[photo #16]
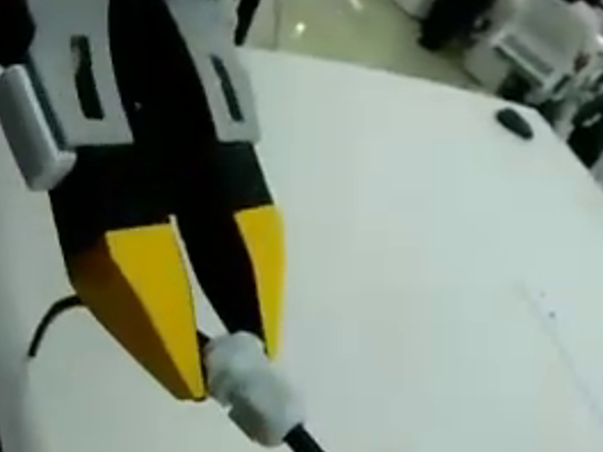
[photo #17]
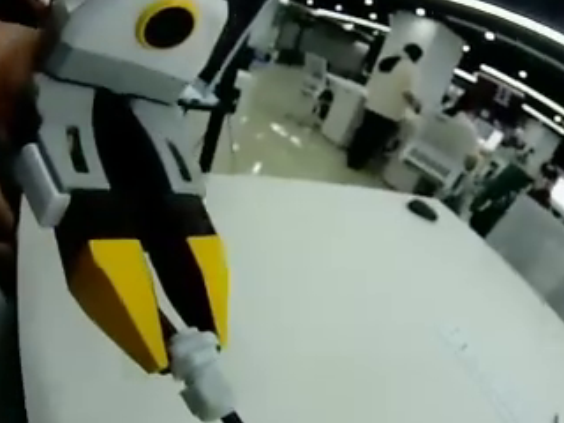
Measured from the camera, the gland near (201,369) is 11.7 cm away.
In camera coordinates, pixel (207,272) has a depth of 14.8 cm.
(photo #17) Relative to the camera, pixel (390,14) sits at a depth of 539.6 cm.
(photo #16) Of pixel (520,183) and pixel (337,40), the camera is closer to pixel (520,183).
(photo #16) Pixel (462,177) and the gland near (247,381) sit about 63.7 cm from each other.
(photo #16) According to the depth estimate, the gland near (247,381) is 11.9 cm from the camera.
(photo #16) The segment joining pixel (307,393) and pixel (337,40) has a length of 279.7 cm.
